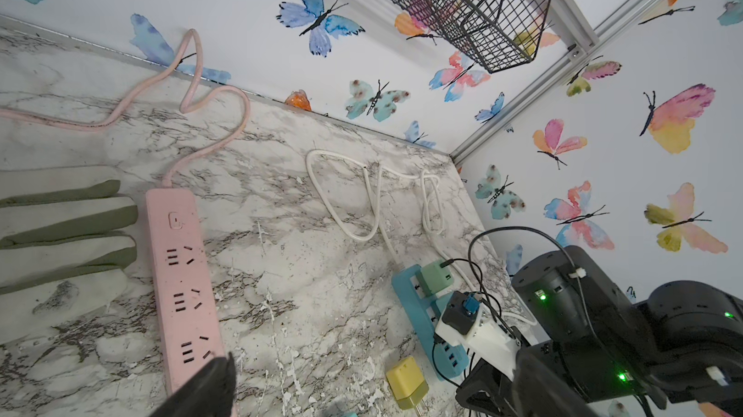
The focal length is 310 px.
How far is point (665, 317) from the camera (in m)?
0.245
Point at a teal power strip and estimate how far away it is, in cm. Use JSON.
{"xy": [451, 359], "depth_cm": 45.3}
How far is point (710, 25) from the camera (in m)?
0.574
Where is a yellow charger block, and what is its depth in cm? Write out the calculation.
Pixel: (405, 378)
Endpoints: (394, 395), (425, 381)
Size in pixels = √((425 - 394)² + (395 - 381)²) = 34 px
Physical size ≈ 4.4 cm
Depth = focal length · physical size / size in pixels = 310 · 4.4 / 34 = 40.1 cm
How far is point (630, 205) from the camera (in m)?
0.639
